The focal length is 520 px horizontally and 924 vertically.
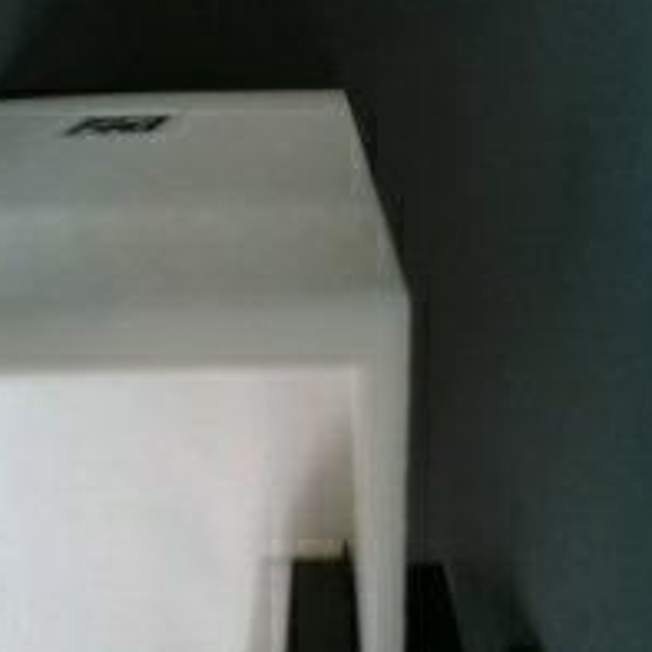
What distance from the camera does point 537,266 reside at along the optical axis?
18.0cm

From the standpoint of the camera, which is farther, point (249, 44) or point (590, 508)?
point (590, 508)

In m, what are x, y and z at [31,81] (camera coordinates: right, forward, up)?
(-0.092, 0.164, 0.043)

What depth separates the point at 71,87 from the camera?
0.541ft

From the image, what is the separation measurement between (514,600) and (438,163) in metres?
0.103

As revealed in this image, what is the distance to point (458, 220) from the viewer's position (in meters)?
0.176

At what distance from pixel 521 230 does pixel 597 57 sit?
0.124 feet

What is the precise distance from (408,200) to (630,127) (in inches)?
2.90

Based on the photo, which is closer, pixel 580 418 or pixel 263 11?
pixel 263 11

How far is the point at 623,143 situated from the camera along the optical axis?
0.567ft

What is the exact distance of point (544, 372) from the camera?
18.8 centimetres

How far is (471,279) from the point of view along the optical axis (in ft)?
0.590

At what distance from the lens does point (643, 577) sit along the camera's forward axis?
0.204 meters

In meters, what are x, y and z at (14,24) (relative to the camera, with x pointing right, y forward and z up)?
(-0.096, 0.161, 0.052)

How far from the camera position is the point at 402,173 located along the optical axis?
0.173 meters

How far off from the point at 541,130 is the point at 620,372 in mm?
60

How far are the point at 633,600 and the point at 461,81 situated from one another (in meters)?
0.136

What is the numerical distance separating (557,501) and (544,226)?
6.1 cm

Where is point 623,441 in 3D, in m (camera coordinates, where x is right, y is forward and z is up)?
(0.110, 0.193, -0.024)

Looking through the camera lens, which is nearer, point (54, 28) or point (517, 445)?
point (54, 28)

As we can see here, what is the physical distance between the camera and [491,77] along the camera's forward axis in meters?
0.168
